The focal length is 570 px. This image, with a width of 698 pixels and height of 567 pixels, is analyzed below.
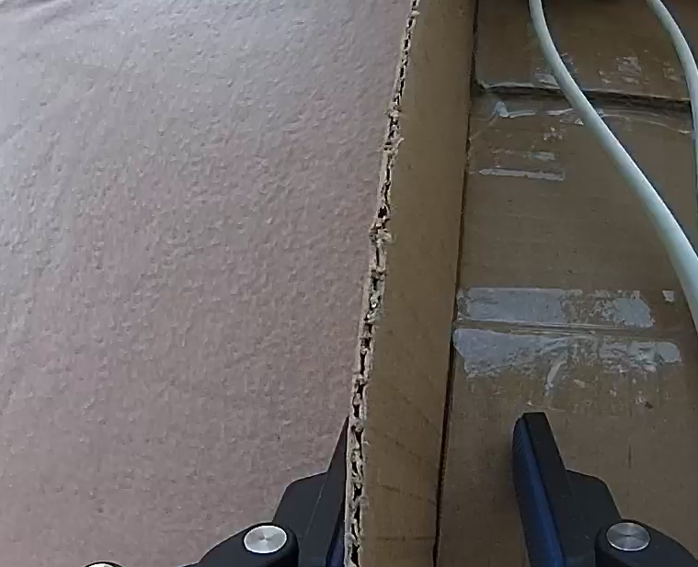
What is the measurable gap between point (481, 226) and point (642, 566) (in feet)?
0.343

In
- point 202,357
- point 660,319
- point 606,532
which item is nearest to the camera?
point 606,532

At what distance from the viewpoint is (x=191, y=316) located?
159mm

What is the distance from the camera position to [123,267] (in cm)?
17.1

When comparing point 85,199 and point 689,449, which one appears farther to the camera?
point 85,199

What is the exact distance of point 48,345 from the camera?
0.164m

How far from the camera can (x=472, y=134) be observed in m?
0.167

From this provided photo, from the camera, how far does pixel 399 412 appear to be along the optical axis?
0.304 ft

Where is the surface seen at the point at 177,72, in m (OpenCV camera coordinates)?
(-0.070, -0.082, 0.208)

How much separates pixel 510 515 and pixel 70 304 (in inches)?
5.66

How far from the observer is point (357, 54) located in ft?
0.643

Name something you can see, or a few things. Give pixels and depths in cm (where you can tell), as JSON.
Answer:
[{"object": "cardboard box", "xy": [403, 190], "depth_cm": 9.8}, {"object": "white neck massager", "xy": [651, 190]}]

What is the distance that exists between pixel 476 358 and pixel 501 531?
0.042 m

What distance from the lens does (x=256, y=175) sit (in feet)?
0.582

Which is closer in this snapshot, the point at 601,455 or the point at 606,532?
the point at 606,532

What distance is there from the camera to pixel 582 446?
0.122 metres

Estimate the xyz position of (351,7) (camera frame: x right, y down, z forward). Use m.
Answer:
(-0.002, -0.110, 0.210)

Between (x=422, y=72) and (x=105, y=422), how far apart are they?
0.125 meters
